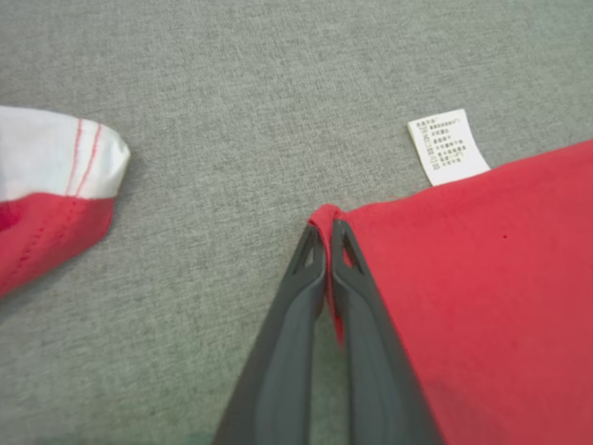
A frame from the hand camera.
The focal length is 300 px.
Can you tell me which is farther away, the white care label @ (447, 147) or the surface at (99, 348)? My answer is the white care label @ (447, 147).
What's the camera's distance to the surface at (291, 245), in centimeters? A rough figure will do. 11 centimeters, roughly.
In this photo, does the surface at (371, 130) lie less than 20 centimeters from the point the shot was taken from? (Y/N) Y
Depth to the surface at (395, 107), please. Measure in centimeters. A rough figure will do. Depth: 12 centimeters.
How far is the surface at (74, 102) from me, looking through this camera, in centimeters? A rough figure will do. About 12 centimeters from the camera.
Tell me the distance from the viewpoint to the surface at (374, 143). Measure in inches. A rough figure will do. About 5 inches.
